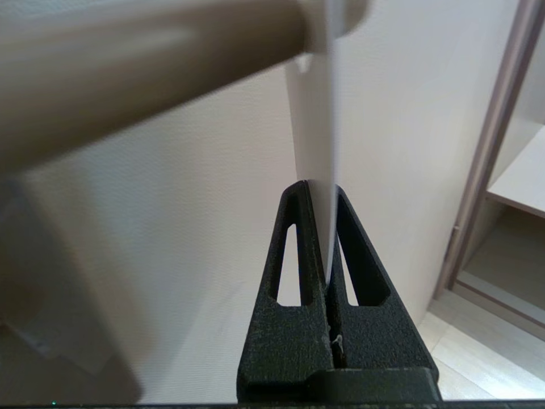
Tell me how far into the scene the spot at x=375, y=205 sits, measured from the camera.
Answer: 0.450m
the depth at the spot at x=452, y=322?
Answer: 1.057m
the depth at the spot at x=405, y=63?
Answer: 0.376m
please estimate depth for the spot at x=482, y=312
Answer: 1.065m
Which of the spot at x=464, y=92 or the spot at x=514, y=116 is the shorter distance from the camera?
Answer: the spot at x=464, y=92
